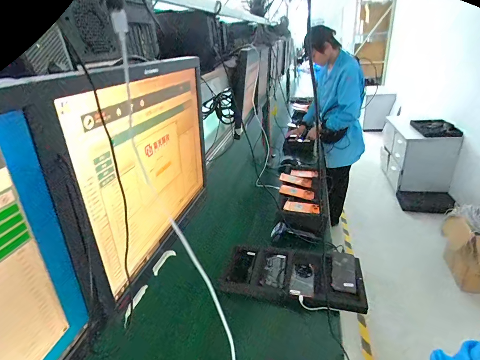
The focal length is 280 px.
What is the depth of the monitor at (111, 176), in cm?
45.6
